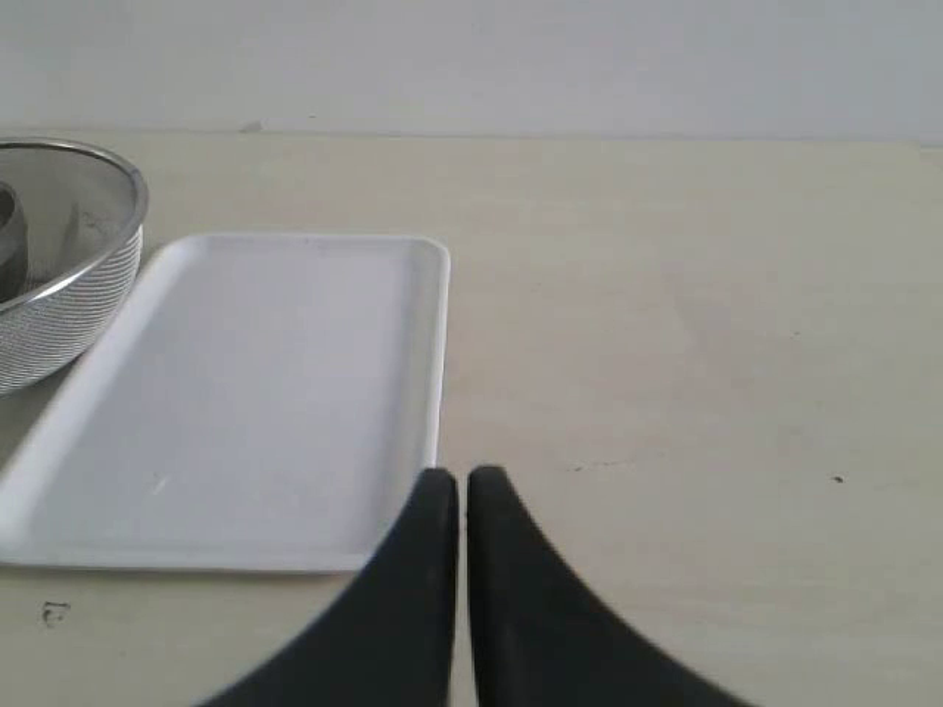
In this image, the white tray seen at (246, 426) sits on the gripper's left.
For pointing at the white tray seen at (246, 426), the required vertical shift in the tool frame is down.
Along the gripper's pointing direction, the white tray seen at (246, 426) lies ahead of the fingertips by 8.7 in.
